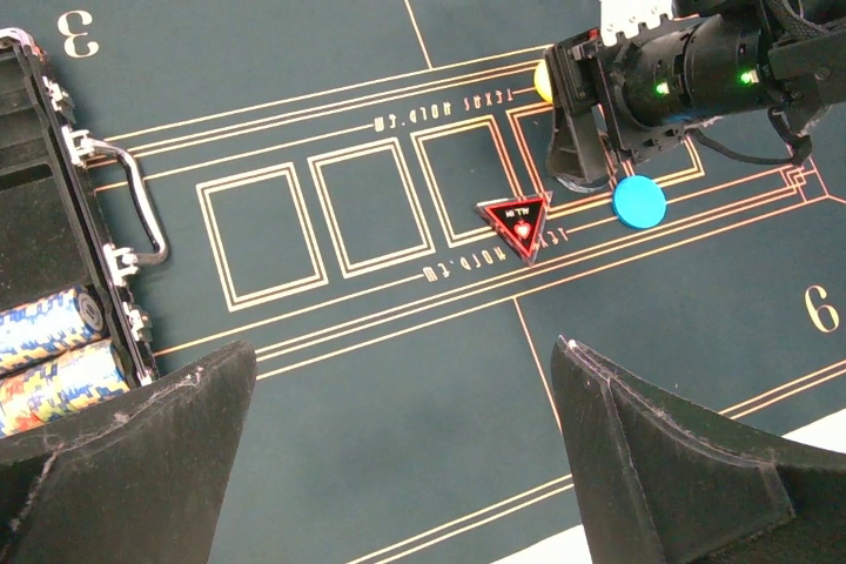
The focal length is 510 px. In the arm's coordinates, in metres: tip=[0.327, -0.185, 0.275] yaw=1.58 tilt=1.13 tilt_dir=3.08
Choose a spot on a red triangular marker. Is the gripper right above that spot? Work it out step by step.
Red triangular marker: at (521, 223)
Spot straight below the gripper: (367, 392)
Offset right in the image ≈ 0.126 m
Offset up in the image ≈ 0.142 m
Image right, in the arm's axes = (cos(yaw), sin(yaw)) = (cos(1.58), sin(1.58)) = (-0.009, 1.000)
Image up, in the arm's axes = (-sin(yaw), cos(yaw)) = (-1.000, -0.009)
Move = offset right × image right + offset up × image up = 0.126 × (-0.009, 1.000) + 0.142 × (-1.000, -0.009) = (-0.143, 0.125) m
New position = tip + move = (0.327, -0.185) + (-0.143, 0.125) = (0.184, -0.060) m
Length of the move = √((-0.143)² + 0.125²) = 0.190 m
Lined up (within 0.02 m)? 0.190 ≥ 0.02, so no
